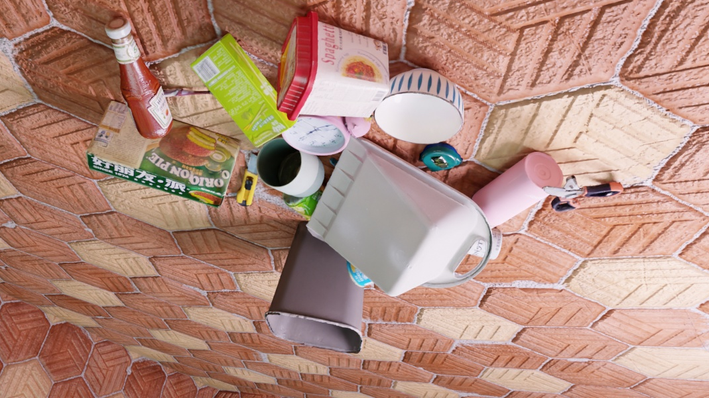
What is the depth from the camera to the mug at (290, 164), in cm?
101.1
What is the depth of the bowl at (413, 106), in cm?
81.0
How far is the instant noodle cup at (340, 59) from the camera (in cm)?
77.6
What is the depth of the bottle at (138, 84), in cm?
91.6
